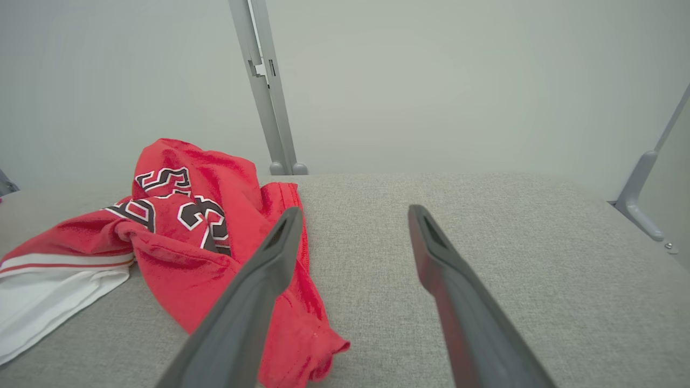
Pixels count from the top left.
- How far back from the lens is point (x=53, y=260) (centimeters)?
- 24.2 cm
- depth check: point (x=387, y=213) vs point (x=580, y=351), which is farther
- point (x=387, y=213)
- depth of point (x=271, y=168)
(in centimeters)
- 77.8 cm
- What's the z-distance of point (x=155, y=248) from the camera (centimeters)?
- 20.4 cm
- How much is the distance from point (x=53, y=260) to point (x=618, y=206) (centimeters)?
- 119.0 cm
